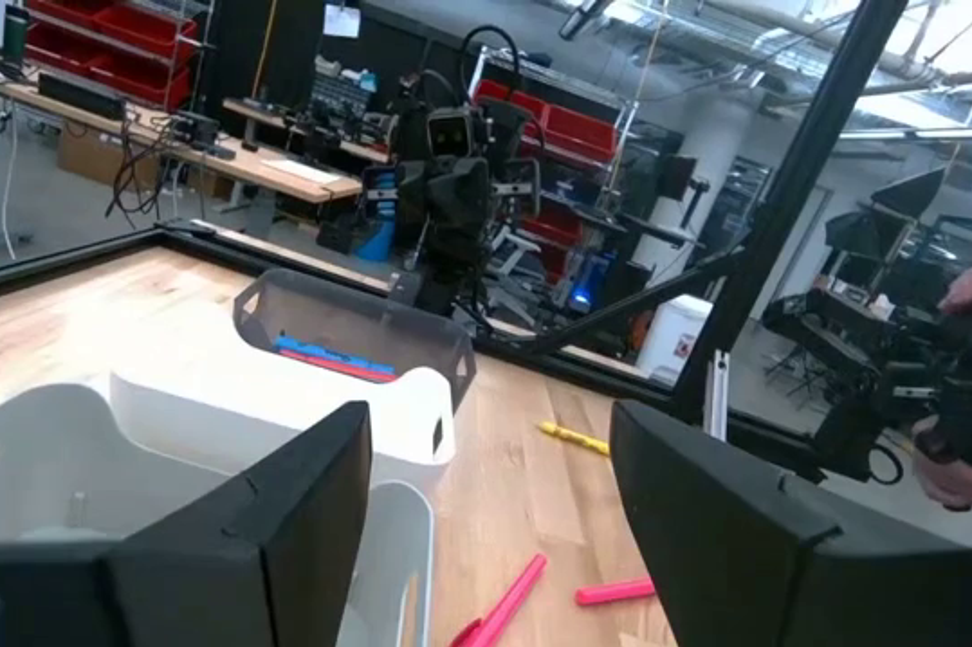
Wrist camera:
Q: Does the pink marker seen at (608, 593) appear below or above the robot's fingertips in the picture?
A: below
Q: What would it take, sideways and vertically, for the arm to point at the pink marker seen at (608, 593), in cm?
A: right 9.9 cm; down 24.0 cm
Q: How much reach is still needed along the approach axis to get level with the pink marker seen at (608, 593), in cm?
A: 20.6 cm
